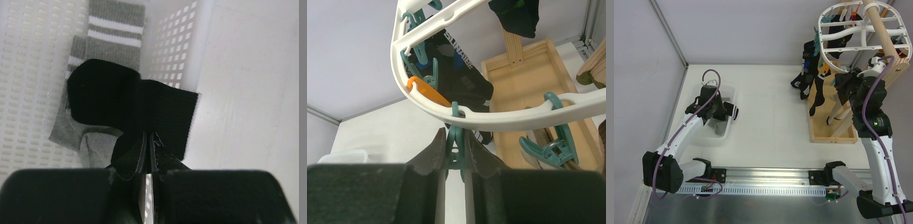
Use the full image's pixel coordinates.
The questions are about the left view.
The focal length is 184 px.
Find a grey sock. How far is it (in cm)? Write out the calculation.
Location: (114, 28)
Edge pixels: (88, 31), (141, 37)
Apparent span = √((141 − 88)² + (37 − 31)²) = 53 px
Physical span ≈ 7.1 cm
Distance = focal length × physical span / apparent span = 184 × 7.1 / 53 = 24.6 cm
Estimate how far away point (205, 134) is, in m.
0.309
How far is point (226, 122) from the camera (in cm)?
31.5
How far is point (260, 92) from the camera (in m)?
0.322
